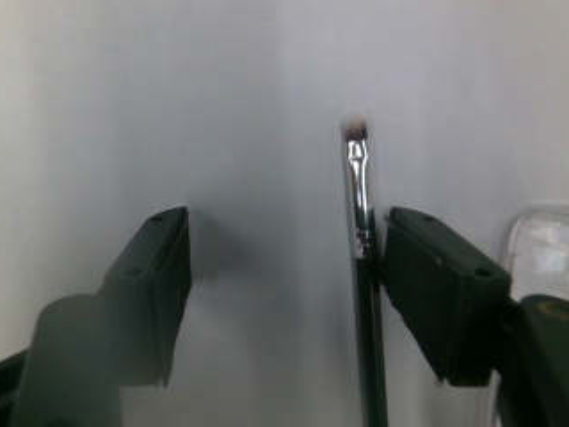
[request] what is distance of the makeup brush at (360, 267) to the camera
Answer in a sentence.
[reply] The z-distance from the camera to the makeup brush at (360, 267) is 10.7 cm.
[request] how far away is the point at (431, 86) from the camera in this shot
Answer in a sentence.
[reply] The z-distance from the camera to the point at (431, 86) is 10.1 cm.
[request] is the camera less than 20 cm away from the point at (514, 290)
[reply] Yes
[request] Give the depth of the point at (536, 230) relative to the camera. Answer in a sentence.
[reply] The range from the camera to the point at (536, 230) is 10.7 cm.
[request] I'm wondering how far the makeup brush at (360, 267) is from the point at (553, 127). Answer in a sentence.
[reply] Between the point at (553, 127) and the makeup brush at (360, 267), the distance is 6.2 cm.
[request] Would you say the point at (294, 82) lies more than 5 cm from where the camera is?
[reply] Yes
